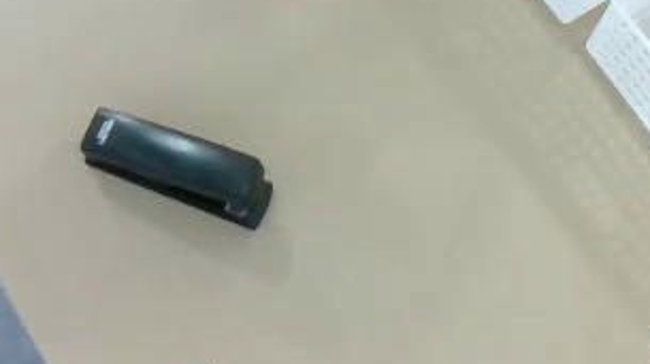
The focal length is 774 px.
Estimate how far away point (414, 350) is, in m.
0.475
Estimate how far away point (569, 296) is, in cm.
50.2
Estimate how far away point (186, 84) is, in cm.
50.6
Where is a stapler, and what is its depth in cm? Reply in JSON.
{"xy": [178, 167], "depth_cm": 43.4}
